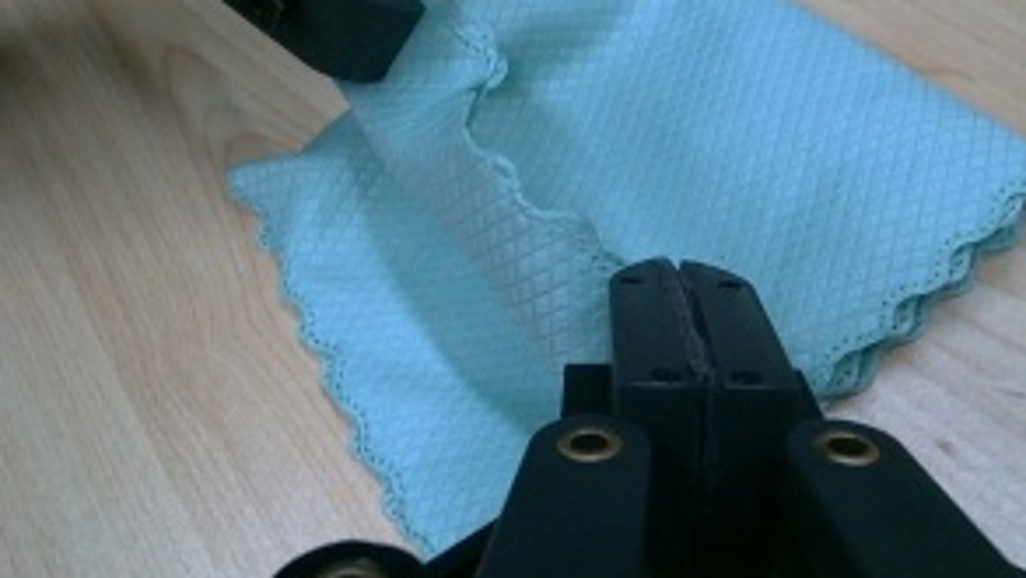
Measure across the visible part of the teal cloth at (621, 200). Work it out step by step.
Real size ~ 12.8 cm
Opposite edges: (303, 324), (927, 83)
Apparent size = sqrt((927 - 303)**2 + (324 - 83)**2) = 669 px
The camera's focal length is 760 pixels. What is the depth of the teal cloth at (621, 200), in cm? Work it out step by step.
Distance = focal length * real size / apparent size = 760 * 12.8 / 669 = 14.5 cm
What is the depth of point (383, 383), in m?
0.141
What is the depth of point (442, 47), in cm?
12.8
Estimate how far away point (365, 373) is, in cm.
14.3
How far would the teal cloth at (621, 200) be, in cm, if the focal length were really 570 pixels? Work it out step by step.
Distance = focal length * real size / apparent size = 570 * 12.8 / 669 = 10.9 cm
